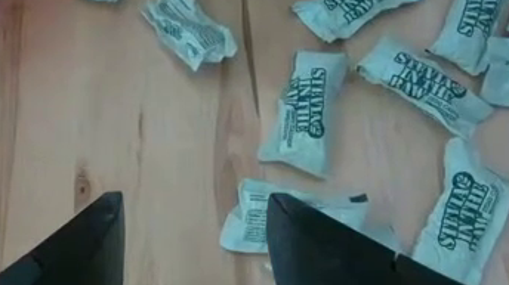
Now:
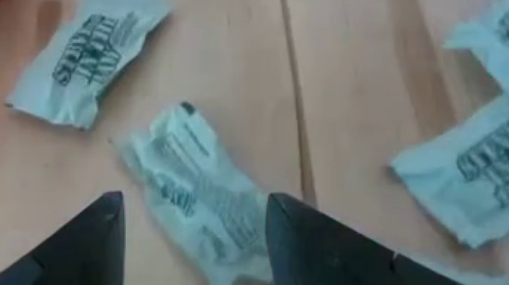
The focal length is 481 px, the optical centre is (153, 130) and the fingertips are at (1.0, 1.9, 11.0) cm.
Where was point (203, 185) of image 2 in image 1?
[186, 23]
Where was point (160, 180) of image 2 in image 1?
[163, 23]
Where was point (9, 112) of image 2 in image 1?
out of view
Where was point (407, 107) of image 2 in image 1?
out of view
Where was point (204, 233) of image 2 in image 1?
[187, 46]
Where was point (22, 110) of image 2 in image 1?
out of view
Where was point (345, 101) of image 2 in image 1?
out of view
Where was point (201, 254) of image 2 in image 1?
[186, 56]
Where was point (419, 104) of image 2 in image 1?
out of view
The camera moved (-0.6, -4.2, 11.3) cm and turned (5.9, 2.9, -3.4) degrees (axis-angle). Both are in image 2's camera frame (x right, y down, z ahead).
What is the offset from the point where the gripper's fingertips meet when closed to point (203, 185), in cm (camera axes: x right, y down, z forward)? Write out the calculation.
Same point in image 1: (186, 23)
Lens distortion: small
With the camera's turn undone = (186, 23) rotated by (-5.9, -2.9, 3.4) degrees = (166, 76)
Shift in y = 76 − 185 = -109 px
Pixels from centre = 76 − 130 = -54 px
Depth = (focal length × move down − pixels from centre × move ahead) / shift = (481 × (-4.2) − (-54) × 11.3) / (-109) = (-2020.2 − (-610.2)) / (-109) = -1410 / (-109) = 12.9 cm
Right of the camera = (x − centre x) × depth / focal length = (203 − 153) × 12.9 / 481 = 1.3 cm
Down from the camera = (y − centre y) × depth / focal length = (185 − 130) × 12.9 / 481 = 1.5 cm
From the fingertips = (right, down, depth) − fingertips = (1.3, 1.5, 12.9) − (1.0, 1.9, 11.0) = (0.3, -0.4, 1.9) cm
Between the fingers? no
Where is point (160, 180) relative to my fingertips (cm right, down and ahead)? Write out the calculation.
Same point in image 1: (163, 23)
Lens distortion: small
With the camera's turn undone = (163, 23) rotated by (-5.9, -2.9, 3.4) degrees = (143, 74)
Shift in y = 74 − 180 = -106 px
Pixels from centre = 74 − 130 = -56 px
Depth = (focal length × move down − pixels from centre × move ahead) / shift = (481 × (-4.2) − (-56) × 11.3) / (-106) = (-2020.2 − (-632.8)) / (-106) = -1387.4 / (-106) = 13.1 cm
Right of the camera = (x − centre x) × depth / focal length = (160 − 153) × 13.1 / 481 = 0.2 cm
Down from the camera = (y − centre y) × depth / focal length = (180 − 130) × 13.1 / 481 = 1.4 cm
From the fingertips = (right, down, depth) − fingertips = (0.2, 1.4, 13.1) − (1.0, 1.9, 11.0) = (-0.8, -0.5, 2.1) cm
Between the fingers? no
